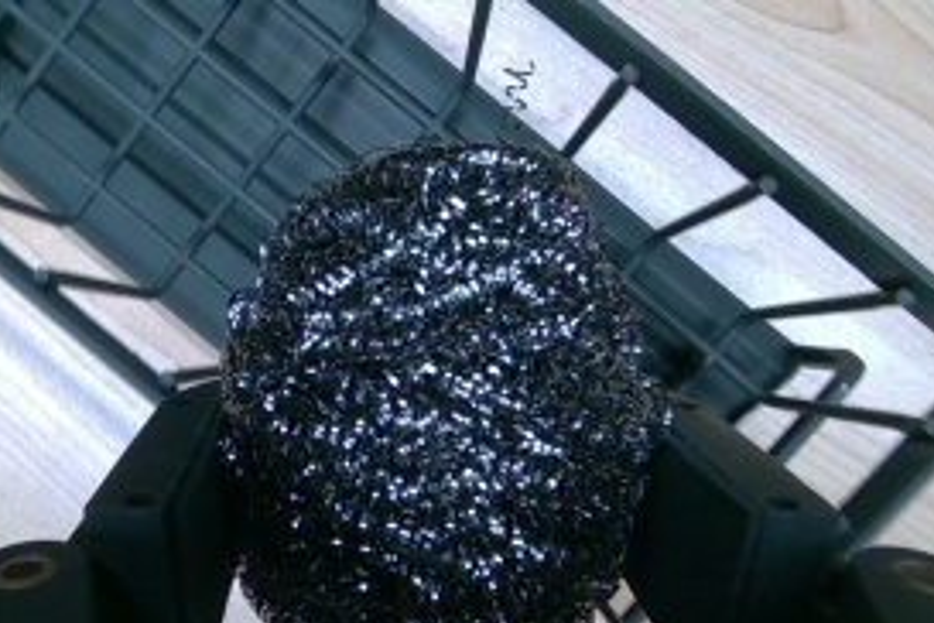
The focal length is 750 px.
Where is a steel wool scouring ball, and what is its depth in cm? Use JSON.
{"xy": [449, 409], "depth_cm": 7.0}
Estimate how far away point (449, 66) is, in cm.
17.4
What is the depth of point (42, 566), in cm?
6.9
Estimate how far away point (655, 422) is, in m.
0.080
